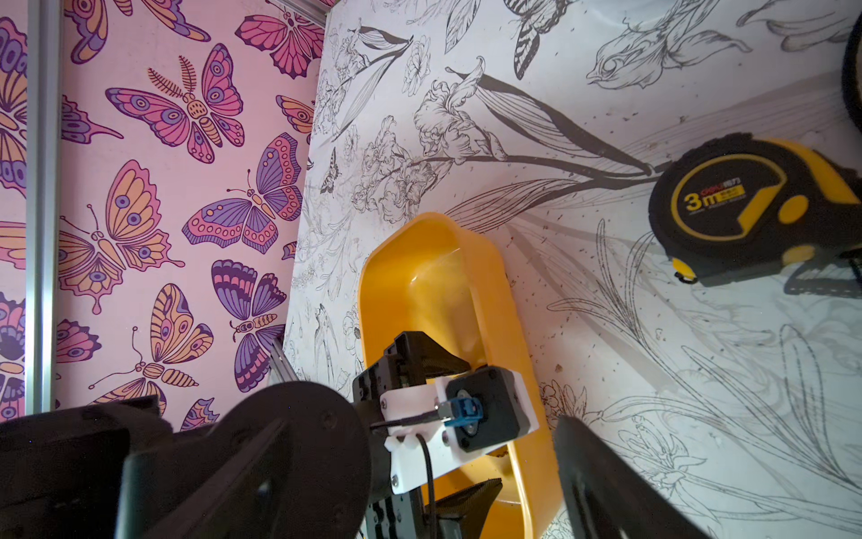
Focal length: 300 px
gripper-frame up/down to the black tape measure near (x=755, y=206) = up by 5.0 centimeters
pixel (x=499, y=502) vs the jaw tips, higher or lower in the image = lower
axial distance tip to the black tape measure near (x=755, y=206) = 6.6 centimeters
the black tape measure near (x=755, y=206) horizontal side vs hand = right
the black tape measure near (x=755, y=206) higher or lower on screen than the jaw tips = higher
